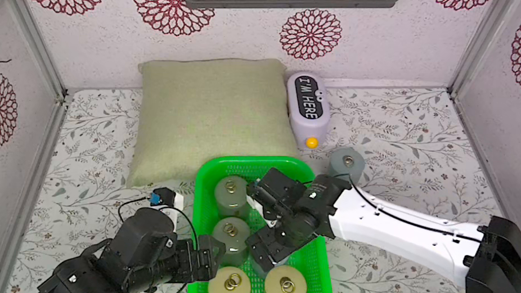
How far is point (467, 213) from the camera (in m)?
0.99
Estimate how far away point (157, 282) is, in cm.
60.4
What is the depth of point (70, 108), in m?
1.22
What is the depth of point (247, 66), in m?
1.20
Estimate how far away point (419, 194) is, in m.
1.02
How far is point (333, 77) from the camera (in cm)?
127.1
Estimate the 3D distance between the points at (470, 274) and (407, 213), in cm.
10.2
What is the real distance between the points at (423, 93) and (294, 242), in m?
0.76
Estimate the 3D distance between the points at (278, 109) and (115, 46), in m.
0.50
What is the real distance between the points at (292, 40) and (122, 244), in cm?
80.8
